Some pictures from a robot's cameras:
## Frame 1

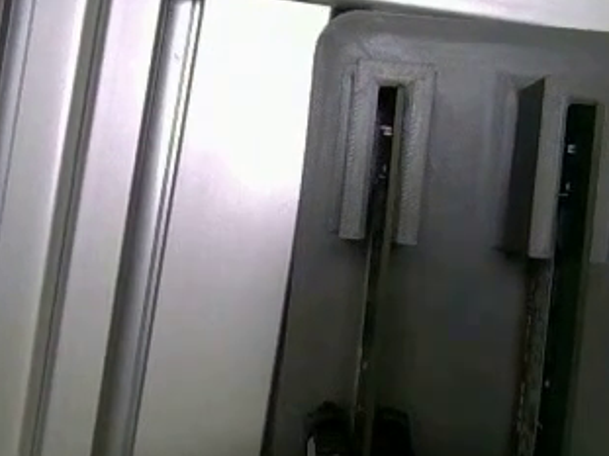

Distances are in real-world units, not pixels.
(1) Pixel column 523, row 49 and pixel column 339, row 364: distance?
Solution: 82 millimetres
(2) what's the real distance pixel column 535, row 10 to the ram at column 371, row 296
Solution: 76 millimetres
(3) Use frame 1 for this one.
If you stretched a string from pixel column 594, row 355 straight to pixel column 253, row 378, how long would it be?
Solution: 76 millimetres
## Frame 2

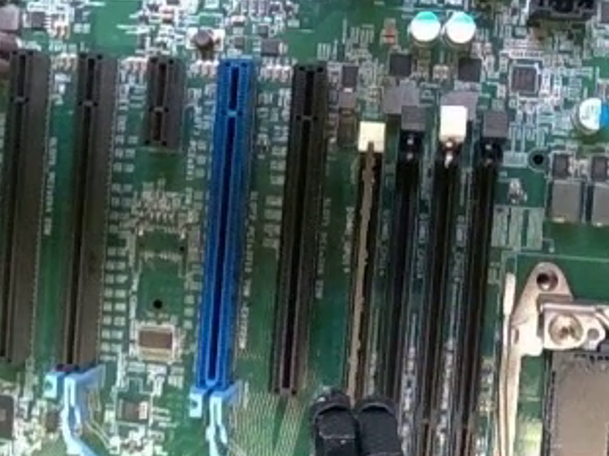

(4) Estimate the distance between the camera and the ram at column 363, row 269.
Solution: 211 millimetres
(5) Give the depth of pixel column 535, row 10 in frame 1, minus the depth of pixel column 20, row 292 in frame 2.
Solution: -44 millimetres
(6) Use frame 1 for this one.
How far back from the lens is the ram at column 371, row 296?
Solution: 169 millimetres
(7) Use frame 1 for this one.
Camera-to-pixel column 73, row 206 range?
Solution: 183 millimetres
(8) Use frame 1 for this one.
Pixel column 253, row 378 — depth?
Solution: 181 millimetres
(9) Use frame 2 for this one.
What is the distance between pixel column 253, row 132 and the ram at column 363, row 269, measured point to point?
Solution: 49 millimetres
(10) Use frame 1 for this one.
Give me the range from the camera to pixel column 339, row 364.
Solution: 175 millimetres
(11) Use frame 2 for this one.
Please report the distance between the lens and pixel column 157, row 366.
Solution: 223 millimetres
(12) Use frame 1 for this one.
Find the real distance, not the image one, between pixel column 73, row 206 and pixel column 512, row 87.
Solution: 105 millimetres
